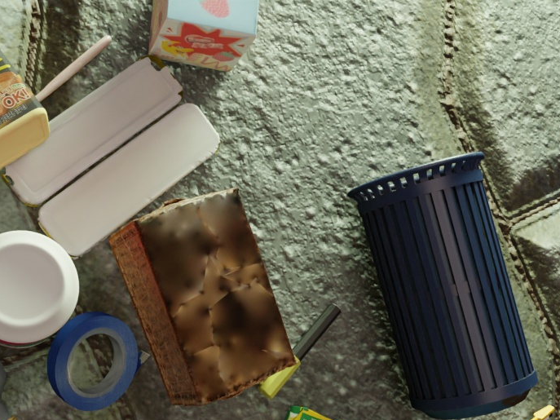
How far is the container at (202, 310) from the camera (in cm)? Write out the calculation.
Endpoints: (167, 202), (237, 394)
Real size ≈ 19.7 cm
Size in the image = sqrt((237 - 167)^2 + (394 - 202)^2) = 204 px
Focal length ≈ 750 px
Distance = focal length * real size / size in the image = 750 * 19.7 / 204 = 72.4 cm
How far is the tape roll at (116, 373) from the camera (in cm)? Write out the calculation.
Endpoints: (119, 319), (65, 401)
Real size ≈ 9.4 cm
Size in the image = sqrt((119 - 65)^2 + (401 - 319)^2) = 98 px
Distance = focal length * real size / size in the image = 750 * 9.4 / 98 = 71.9 cm
